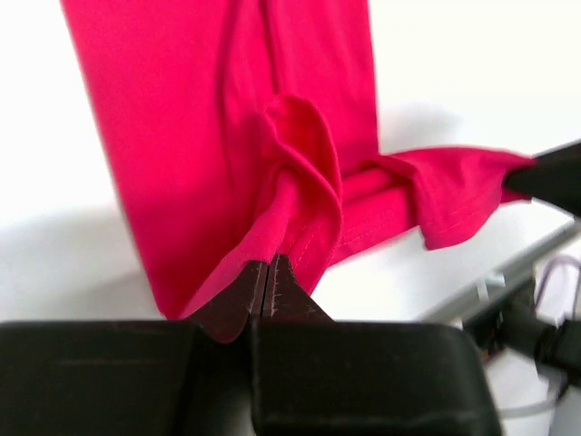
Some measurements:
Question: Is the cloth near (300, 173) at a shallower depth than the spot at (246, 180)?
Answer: Yep.

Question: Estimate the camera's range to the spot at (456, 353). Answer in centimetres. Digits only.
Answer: 3.2

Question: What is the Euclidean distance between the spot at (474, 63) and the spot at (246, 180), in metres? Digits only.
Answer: 0.279

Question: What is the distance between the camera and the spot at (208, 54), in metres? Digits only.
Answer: 0.209

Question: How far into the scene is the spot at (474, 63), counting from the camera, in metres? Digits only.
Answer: 0.353

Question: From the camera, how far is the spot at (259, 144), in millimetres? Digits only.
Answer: 231

